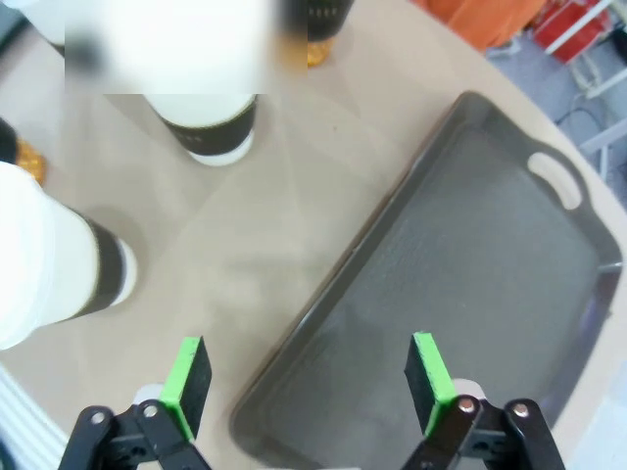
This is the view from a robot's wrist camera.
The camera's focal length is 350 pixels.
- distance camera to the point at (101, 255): 0.194 m
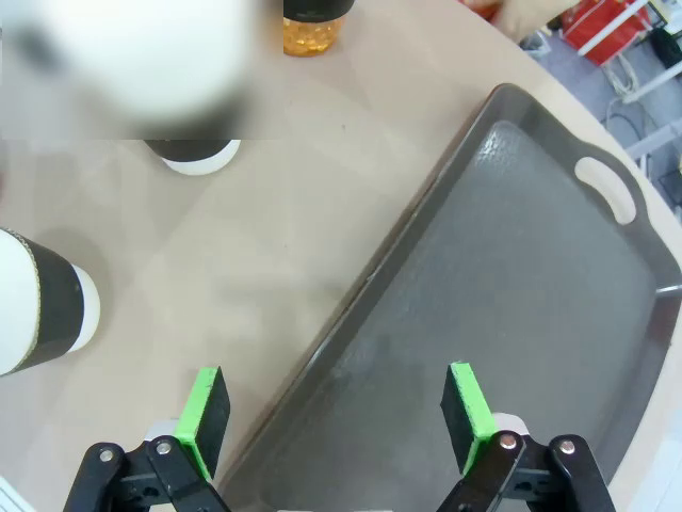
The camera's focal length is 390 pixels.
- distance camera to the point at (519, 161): 0.289 m
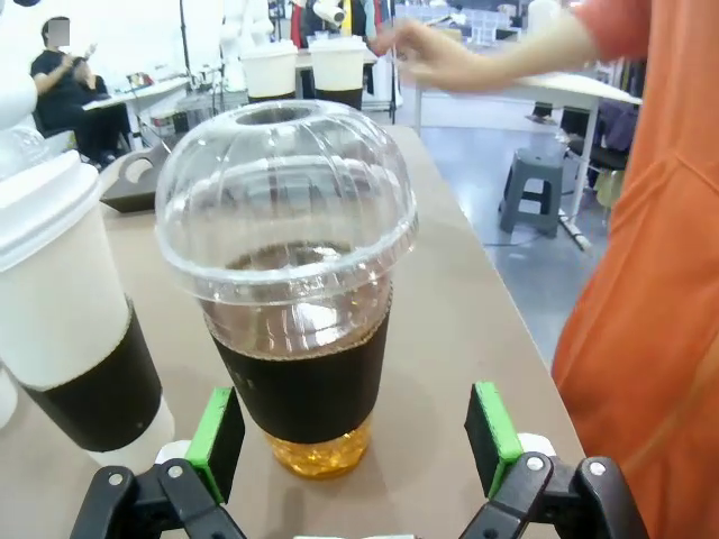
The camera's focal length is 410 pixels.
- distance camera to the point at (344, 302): 0.118 m
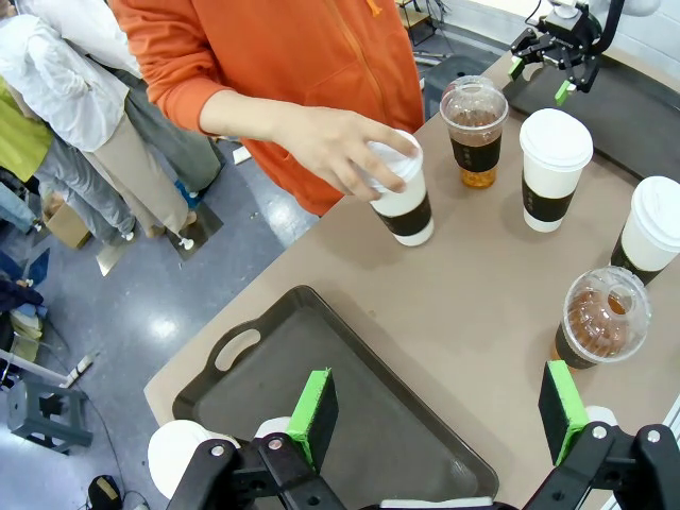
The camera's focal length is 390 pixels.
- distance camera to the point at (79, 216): 2.062 m
